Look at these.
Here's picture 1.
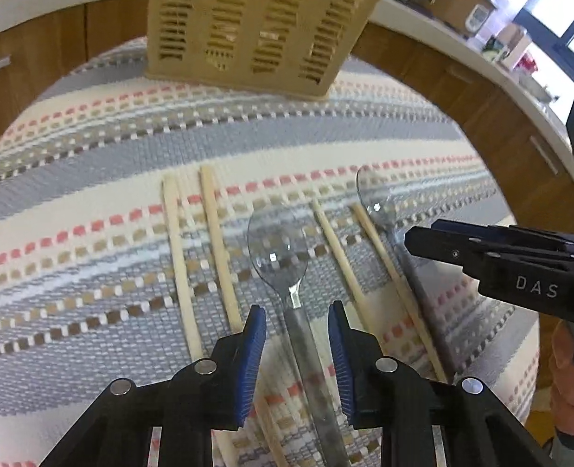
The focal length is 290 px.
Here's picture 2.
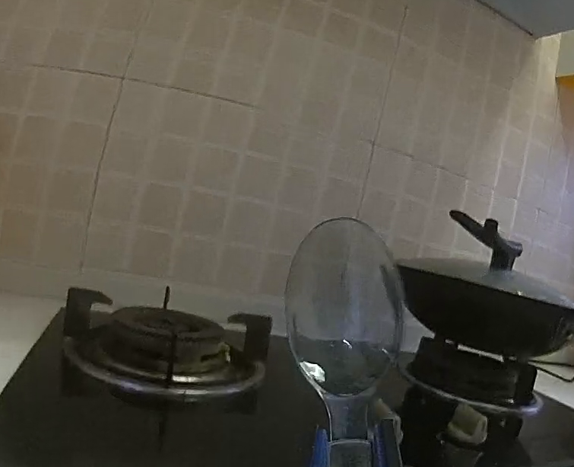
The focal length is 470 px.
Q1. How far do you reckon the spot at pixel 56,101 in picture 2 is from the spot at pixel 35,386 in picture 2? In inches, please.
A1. 20

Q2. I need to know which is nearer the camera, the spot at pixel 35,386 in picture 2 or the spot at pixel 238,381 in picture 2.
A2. spot at pixel 35,386 in picture 2

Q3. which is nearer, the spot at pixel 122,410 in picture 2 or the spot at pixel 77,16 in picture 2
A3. spot at pixel 122,410 in picture 2

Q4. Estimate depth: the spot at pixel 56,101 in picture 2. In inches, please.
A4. 26

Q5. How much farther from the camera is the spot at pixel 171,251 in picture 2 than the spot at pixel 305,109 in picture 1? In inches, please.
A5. 19

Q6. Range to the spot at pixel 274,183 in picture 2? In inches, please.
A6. 31

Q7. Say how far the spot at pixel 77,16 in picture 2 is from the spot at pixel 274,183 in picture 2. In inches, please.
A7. 18

